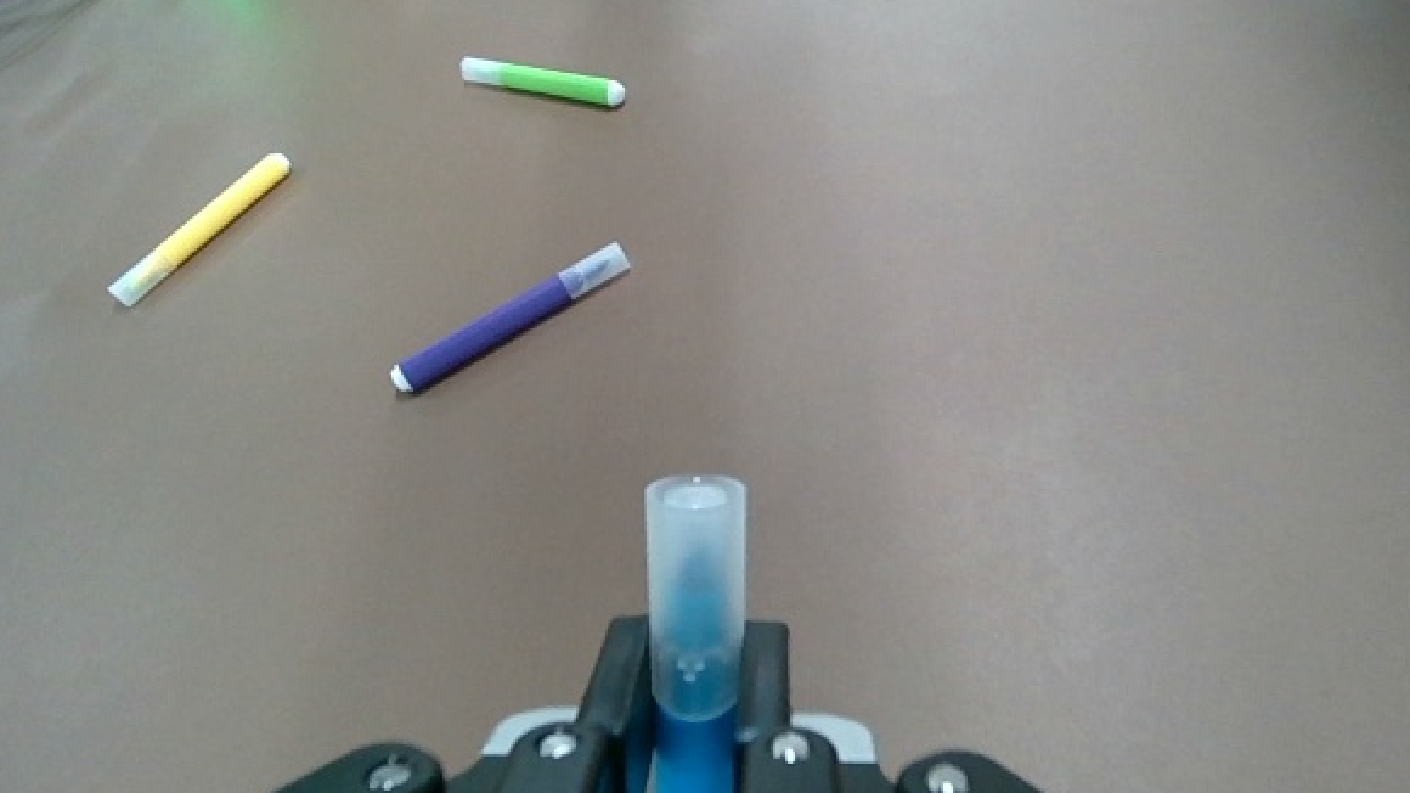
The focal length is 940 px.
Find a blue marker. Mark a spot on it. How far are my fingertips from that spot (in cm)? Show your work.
Where the fingertips would meet: pixel (704, 682), depth ≈ 16.4 cm
Blue marker: pixel (584, 276), depth ≈ 48.9 cm
Ahead = object depth - fingertip depth = 48.9 - 16.4 = 32.5 cm
Right of the fingertips ≈ -8.4 cm
Down from the fingertips ≈ -9.3 cm
Total distance = √(ahead² + right² + down²) = √(32.5² + (-8.4)² + (-9.3)²) = 34.8 cm
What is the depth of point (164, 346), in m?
0.54
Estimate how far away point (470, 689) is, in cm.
36.9
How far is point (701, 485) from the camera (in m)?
0.15
